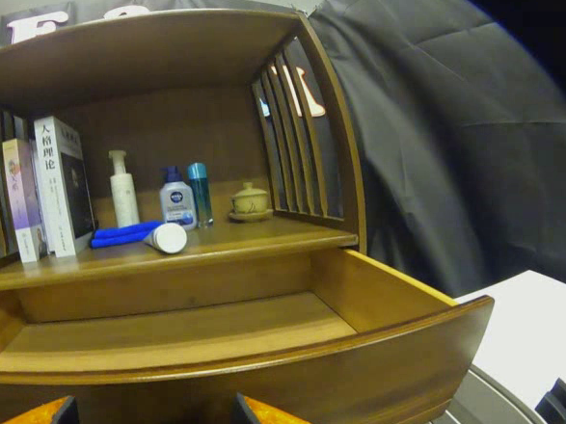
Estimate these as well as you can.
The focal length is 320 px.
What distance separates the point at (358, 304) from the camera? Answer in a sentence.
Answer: From where the picture was taken, the point at (358, 304) is about 36.4 centimetres away.
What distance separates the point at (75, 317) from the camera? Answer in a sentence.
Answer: From where the picture was taken, the point at (75, 317) is about 38.1 centimetres away.
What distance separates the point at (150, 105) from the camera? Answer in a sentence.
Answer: From where the picture was taken, the point at (150, 105) is about 63.9 centimetres away.
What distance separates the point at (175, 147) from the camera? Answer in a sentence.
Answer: From where the picture was taken, the point at (175, 147) is about 65.6 centimetres away.
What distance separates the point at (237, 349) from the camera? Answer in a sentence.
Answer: From where the picture was taken, the point at (237, 349) is about 32.7 centimetres away.
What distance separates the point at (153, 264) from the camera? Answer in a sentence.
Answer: From where the picture was taken, the point at (153, 264) is about 32.5 centimetres away.
